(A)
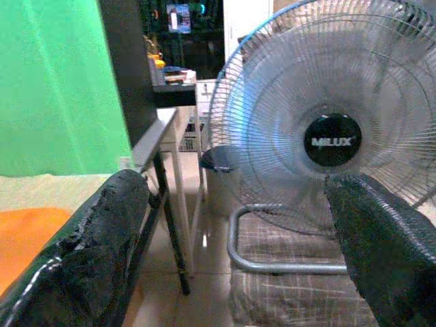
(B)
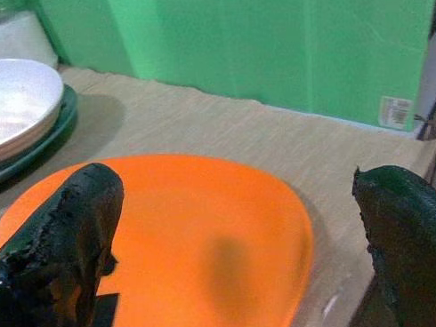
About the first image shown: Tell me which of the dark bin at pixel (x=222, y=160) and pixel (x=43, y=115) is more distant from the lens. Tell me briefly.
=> The dark bin at pixel (x=222, y=160).
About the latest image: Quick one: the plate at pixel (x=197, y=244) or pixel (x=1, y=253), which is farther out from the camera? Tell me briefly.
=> The plate at pixel (x=197, y=244) is the more distant one.
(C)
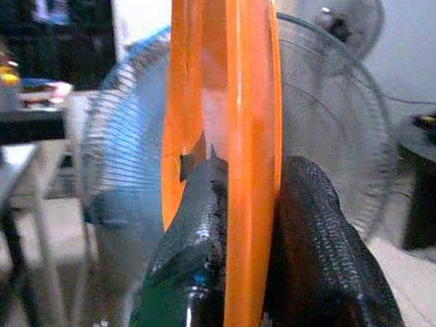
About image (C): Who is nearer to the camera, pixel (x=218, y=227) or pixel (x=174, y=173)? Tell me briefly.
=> Looks like pixel (x=218, y=227).
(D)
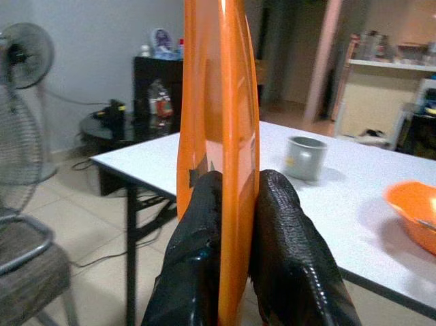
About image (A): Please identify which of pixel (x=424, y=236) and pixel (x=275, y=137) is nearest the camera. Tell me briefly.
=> Pixel (x=424, y=236) is closest.
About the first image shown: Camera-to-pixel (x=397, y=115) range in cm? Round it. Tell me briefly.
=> Close to 43 centimeters.
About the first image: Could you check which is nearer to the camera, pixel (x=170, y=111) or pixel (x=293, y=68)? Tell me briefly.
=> Pixel (x=293, y=68) is closer to the camera.
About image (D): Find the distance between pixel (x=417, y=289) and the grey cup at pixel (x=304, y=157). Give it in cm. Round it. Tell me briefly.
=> About 28 centimeters, straight-line.
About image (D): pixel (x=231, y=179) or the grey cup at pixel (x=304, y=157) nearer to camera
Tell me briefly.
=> Pixel (x=231, y=179) sits closer.
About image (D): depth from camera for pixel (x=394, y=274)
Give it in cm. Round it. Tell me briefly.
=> 35 centimeters.
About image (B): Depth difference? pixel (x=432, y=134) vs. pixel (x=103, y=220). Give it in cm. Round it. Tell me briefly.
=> I'd say 22 centimeters.
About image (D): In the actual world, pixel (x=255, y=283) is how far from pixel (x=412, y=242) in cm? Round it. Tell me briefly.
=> Around 45 centimeters.
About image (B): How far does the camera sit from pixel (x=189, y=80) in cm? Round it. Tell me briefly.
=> Approximately 41 centimeters.
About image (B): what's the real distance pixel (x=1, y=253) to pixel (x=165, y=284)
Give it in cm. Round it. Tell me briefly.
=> 16 centimeters
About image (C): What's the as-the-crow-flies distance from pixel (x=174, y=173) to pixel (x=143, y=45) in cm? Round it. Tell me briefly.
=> Roughly 34 centimeters.
